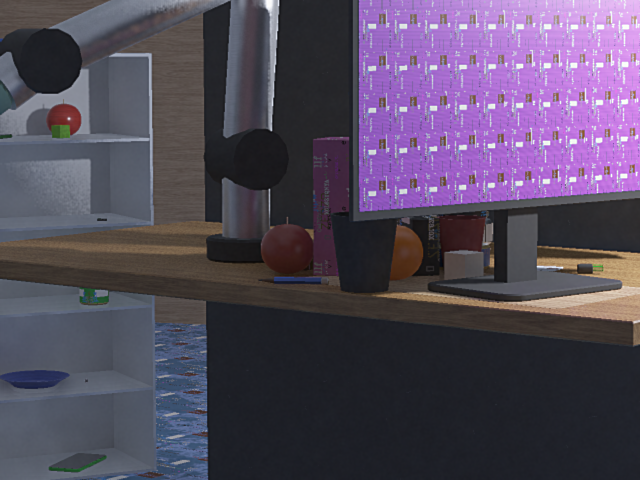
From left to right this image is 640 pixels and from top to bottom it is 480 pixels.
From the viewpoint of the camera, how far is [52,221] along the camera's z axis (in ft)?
14.153

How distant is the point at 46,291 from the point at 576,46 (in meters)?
2.178

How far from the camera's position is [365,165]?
233.7cm

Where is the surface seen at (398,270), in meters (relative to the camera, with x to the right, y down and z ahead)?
(0.106, 0.041, 2.606)

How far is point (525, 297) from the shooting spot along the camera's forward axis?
2416 millimetres

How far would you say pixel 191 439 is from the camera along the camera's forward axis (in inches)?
185.11

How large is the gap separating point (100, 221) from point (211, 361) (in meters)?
0.818

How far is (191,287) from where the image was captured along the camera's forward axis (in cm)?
267.3

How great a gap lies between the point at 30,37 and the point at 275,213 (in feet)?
2.949

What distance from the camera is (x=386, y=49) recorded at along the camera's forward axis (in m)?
2.345

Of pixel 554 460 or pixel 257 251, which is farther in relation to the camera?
pixel 554 460

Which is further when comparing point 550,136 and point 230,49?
point 230,49

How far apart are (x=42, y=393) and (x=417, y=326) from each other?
1.259m

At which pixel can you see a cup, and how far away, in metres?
(363, 252), 2.493 metres

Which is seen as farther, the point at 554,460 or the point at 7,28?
the point at 7,28

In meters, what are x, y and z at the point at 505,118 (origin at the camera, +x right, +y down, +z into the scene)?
(0.238, -0.156, 2.482)

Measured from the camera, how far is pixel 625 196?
8.665 feet

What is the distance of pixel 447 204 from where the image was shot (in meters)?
2.429
